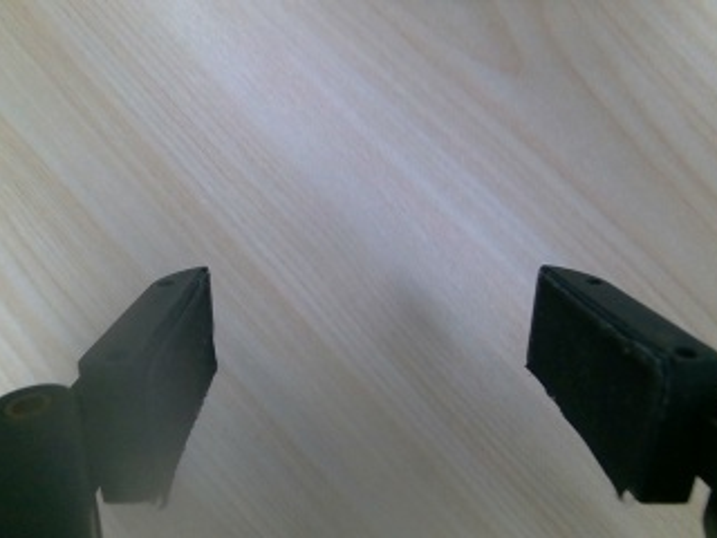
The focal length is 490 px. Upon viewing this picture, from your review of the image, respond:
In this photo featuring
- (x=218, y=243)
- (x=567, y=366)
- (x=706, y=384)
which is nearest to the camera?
(x=706, y=384)

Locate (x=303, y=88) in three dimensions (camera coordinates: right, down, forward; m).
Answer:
(-0.018, -0.058, 0.155)

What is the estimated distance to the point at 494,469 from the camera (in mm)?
153

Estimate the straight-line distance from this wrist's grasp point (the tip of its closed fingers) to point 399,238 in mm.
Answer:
46

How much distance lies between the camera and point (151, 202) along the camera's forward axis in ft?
0.494

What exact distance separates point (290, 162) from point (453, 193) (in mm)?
53

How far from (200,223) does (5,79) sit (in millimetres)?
79

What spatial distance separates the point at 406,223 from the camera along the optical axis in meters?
0.155

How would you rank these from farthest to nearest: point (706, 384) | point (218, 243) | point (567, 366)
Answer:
point (218, 243)
point (567, 366)
point (706, 384)

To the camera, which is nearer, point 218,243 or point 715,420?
point 715,420

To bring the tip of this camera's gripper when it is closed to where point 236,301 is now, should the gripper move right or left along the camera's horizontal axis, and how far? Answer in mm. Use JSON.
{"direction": "left", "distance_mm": 40}

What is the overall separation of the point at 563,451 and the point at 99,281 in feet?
0.507

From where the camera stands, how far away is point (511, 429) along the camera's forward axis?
15.4cm

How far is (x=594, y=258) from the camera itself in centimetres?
15.8

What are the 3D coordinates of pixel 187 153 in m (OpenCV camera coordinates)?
(-0.055, -0.037, 0.152)

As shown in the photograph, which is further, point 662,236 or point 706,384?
point 662,236

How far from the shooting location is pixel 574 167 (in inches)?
6.28

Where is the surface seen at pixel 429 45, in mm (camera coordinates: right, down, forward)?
(22, -72, 158)

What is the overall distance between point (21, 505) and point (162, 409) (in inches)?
0.99

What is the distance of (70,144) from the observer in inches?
5.90

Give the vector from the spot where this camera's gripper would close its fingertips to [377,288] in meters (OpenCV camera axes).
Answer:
(0.004, 0.000, 0.041)

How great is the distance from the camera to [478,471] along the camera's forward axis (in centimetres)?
15.3

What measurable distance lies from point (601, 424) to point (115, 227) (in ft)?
0.461

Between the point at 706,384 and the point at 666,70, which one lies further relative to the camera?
the point at 666,70

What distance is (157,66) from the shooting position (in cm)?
15.2

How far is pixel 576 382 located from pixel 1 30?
0.630ft

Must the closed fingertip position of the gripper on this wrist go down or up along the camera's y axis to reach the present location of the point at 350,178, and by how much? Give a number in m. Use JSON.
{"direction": "up", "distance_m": 0.035}
